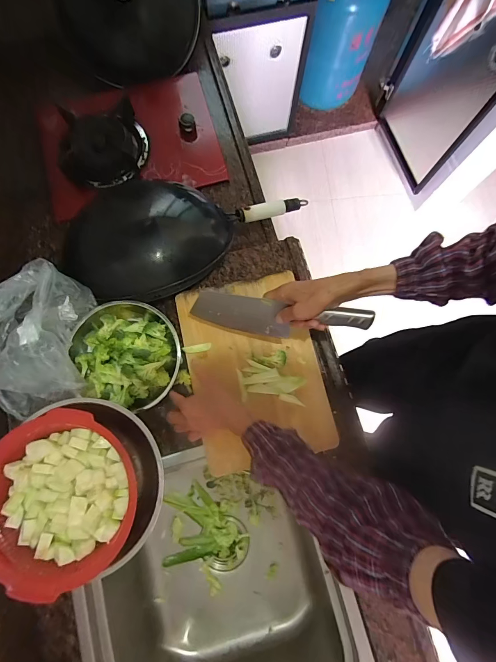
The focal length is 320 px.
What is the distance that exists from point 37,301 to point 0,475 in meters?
0.252

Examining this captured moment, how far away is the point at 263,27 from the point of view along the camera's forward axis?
94.2cm

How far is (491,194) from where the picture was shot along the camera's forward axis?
69.55 inches

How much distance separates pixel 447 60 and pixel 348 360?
1.205 m

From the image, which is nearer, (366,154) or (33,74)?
(33,74)

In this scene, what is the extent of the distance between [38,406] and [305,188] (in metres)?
1.421

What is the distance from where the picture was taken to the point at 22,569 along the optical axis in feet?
1.342

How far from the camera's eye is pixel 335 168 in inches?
58.77

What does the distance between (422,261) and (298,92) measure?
1.217 m

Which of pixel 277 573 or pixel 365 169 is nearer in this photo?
pixel 277 573

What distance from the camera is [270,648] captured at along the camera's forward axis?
0.614 meters

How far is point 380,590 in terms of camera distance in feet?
0.926

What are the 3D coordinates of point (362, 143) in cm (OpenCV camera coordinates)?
(50.4, -83.1, 143.5)

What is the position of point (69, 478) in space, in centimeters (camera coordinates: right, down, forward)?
(-26.1, 21.5, 45.9)

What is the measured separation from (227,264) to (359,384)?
12.59 inches

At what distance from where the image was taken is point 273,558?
0.683m

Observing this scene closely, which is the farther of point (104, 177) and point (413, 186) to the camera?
point (413, 186)

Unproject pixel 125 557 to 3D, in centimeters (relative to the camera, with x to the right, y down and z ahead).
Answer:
(-16.9, 31.1, 43.4)

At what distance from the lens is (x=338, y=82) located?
1253mm

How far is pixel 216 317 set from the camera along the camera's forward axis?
533 mm

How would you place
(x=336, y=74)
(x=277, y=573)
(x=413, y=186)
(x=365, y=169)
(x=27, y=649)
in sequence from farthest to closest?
(x=365, y=169), (x=413, y=186), (x=336, y=74), (x=277, y=573), (x=27, y=649)

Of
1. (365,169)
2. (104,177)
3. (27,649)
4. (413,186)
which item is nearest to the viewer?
(27,649)

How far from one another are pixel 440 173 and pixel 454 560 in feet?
4.304
